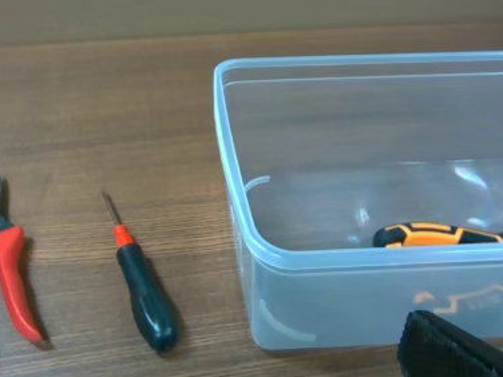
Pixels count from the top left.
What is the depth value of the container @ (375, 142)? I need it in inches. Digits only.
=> 14.1
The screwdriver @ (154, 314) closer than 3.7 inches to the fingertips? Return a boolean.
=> false
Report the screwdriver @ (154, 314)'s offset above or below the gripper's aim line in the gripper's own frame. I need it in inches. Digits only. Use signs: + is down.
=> 4.2
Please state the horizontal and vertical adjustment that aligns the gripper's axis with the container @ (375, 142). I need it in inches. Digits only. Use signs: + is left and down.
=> -5.7, 2.3
